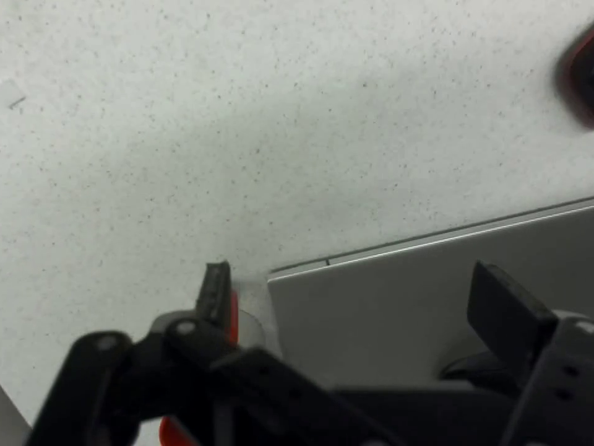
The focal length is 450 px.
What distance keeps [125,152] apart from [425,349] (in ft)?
0.996

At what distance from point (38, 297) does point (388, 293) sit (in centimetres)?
29.1

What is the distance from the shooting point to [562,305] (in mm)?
416

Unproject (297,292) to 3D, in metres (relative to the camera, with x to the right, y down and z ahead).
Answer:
(0.000, 0.056, 0.370)

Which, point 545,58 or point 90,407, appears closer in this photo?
point 90,407

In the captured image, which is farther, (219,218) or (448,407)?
(219,218)

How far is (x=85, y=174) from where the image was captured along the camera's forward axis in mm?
324

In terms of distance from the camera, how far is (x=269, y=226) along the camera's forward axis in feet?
1.186

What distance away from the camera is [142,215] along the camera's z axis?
1.125 feet

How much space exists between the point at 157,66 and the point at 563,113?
297mm

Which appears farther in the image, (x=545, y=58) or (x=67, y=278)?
(x=67, y=278)

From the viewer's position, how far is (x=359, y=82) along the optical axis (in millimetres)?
324

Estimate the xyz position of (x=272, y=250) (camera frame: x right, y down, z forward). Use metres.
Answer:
(-0.020, 0.023, 0.371)

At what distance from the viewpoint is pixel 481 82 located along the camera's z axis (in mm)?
335

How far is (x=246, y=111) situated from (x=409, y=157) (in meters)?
0.129

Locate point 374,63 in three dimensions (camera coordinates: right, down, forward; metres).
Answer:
(0.053, -0.110, 0.319)

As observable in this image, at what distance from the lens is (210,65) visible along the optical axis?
0.999 feet

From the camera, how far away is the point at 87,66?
0.962 feet

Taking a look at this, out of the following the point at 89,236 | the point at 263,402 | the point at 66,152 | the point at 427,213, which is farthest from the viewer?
the point at 427,213

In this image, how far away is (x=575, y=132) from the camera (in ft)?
1.188

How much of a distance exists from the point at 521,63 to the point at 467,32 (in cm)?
4.8

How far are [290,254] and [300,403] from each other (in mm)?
292

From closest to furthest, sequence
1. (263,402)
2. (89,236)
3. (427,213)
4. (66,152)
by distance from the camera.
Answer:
(263,402) → (66,152) → (89,236) → (427,213)
